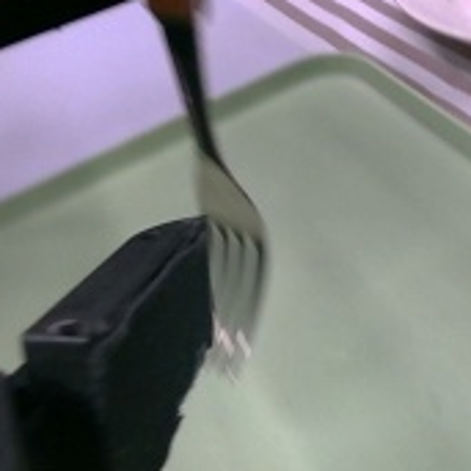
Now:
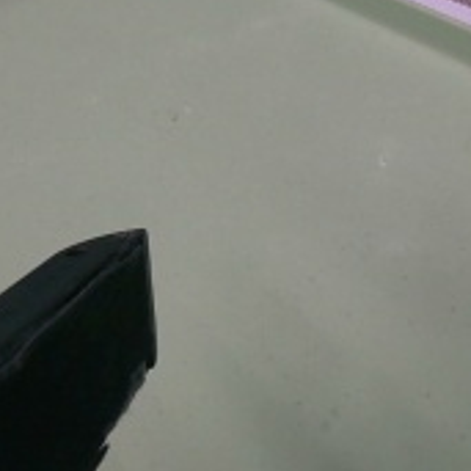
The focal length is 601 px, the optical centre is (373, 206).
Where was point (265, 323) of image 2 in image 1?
out of view
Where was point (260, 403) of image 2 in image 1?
out of view
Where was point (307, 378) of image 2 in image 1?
out of view
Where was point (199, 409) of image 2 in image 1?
out of view
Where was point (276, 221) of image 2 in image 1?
out of view
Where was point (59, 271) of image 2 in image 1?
on the gripper
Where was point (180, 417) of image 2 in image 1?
out of view
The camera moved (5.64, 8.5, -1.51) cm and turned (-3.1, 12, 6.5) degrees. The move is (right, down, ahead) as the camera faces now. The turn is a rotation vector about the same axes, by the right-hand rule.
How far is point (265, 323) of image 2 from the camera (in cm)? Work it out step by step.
In image 1: out of view, so can't triangulate
Depth by eye ≈ 15.4 cm
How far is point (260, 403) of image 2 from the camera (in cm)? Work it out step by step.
In image 1: out of view, so can't triangulate
Depth by eye ≈ 14.1 cm
